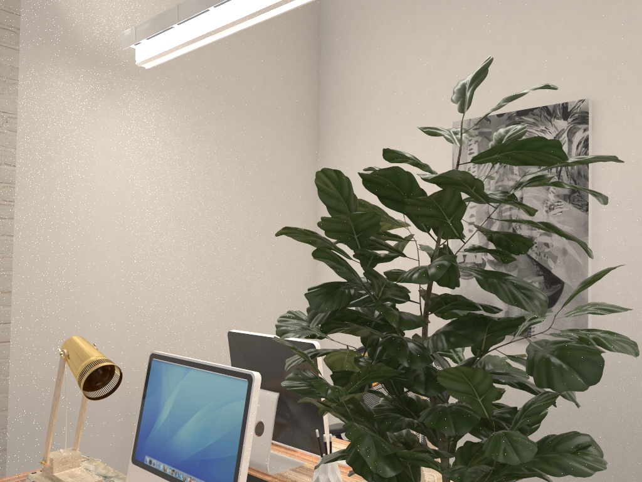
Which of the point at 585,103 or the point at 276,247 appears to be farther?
the point at 276,247

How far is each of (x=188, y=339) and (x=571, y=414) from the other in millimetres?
2037

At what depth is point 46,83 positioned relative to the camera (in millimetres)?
2546

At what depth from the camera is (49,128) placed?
2557mm

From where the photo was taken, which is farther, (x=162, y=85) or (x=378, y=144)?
(x=378, y=144)

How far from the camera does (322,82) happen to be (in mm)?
3925

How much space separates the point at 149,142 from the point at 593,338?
8.71 feet

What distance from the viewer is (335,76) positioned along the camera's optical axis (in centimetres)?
384

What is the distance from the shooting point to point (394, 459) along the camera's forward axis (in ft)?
2.13

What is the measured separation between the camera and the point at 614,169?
8.70 ft

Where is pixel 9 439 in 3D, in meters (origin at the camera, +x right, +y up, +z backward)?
(-1.36, -0.82, -2.42)

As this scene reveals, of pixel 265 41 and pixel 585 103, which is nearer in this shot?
pixel 585 103

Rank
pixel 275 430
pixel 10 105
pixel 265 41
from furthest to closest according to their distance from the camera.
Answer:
pixel 265 41
pixel 10 105
pixel 275 430

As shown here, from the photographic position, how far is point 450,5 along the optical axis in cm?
327

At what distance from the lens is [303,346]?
1963 mm

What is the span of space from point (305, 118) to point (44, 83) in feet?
5.73

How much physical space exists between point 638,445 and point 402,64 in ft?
8.02

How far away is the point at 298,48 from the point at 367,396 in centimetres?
236

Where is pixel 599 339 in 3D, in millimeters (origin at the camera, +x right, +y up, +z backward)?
(344, -111, -689)

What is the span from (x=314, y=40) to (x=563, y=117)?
1.88 metres

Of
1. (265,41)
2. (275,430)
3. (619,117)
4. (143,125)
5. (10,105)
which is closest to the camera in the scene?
(275,430)

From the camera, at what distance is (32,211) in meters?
2.50

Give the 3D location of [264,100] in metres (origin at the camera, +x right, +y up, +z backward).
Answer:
(-0.36, 0.96, -3.56)
